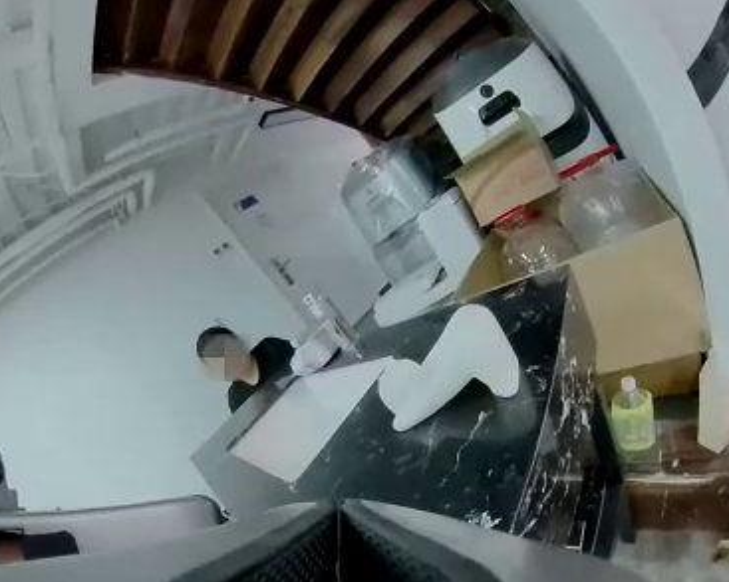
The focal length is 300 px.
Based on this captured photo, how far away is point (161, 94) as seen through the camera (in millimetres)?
1688

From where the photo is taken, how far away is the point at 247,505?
352mm

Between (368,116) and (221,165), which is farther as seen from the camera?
(221,165)

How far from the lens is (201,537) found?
58mm

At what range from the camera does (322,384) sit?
0.666 m

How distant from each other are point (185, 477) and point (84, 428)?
87.1 cm

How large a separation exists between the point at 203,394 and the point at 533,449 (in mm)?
2489

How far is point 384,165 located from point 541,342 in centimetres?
147.5

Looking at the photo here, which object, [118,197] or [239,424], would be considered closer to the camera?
[239,424]

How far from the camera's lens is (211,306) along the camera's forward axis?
2.423m

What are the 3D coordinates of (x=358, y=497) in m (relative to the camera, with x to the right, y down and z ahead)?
(-0.003, 0.206, 0.257)

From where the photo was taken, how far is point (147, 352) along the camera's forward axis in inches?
77.99

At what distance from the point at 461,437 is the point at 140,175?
2823mm

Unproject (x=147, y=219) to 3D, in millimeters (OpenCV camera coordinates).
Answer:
(-1916, -719, 2341)

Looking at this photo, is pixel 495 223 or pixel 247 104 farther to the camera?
pixel 247 104

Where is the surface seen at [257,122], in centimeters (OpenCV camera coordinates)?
(-103.4, -174.0, 281.8)

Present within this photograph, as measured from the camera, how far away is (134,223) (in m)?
2.257

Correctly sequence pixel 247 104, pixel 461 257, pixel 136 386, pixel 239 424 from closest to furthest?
pixel 239 424
pixel 461 257
pixel 136 386
pixel 247 104

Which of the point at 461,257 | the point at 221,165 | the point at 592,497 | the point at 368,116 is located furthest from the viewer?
the point at 221,165

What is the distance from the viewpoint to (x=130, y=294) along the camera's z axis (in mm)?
2053

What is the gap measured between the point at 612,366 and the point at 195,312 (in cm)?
265.3

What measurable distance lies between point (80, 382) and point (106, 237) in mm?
1240

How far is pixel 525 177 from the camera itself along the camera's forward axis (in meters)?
0.944
